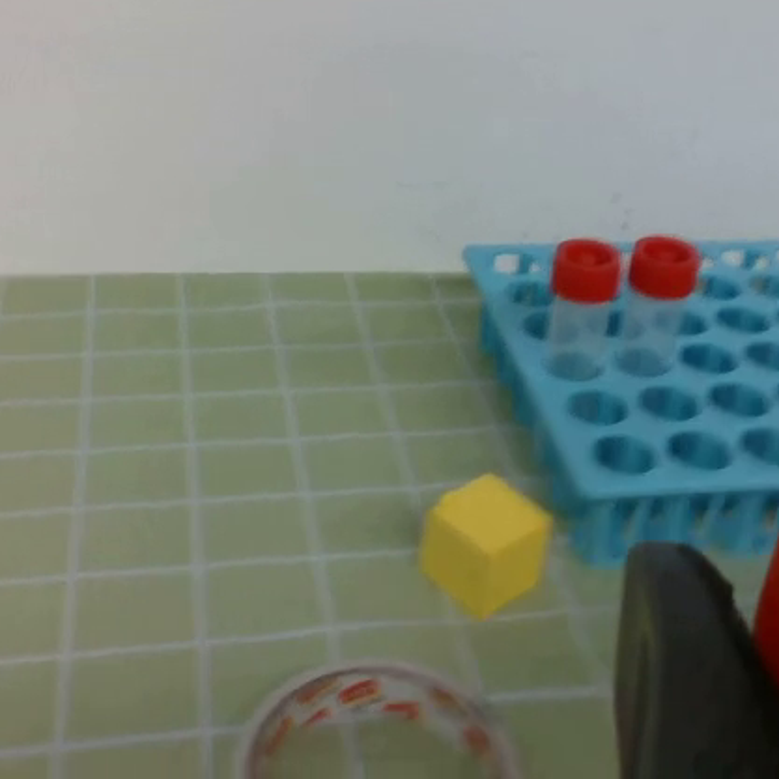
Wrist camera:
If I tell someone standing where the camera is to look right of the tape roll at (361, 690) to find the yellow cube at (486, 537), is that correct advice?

Yes

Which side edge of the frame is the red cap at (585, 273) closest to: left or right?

Right

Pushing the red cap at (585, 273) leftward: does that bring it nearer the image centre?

Yes

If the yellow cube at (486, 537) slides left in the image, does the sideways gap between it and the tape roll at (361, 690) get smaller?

Yes

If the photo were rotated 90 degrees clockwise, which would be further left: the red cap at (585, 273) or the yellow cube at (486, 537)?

The yellow cube

